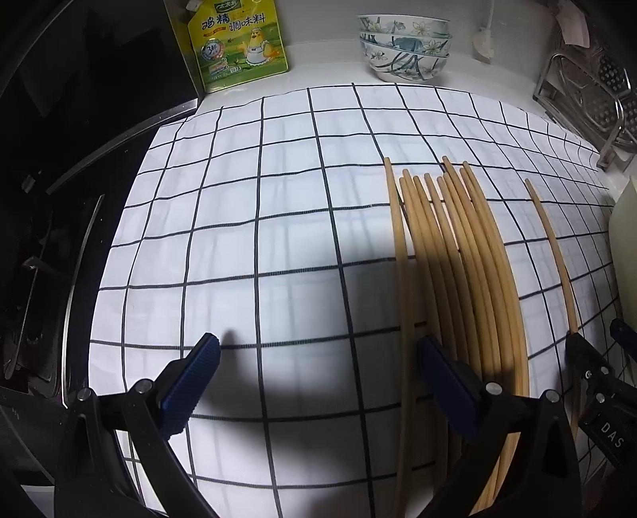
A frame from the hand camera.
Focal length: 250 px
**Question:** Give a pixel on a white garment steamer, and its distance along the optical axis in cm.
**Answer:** I can't spot any white garment steamer.

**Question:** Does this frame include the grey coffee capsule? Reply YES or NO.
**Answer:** NO

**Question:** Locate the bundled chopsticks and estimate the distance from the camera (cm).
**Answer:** column 469, row 279, 12.3 cm

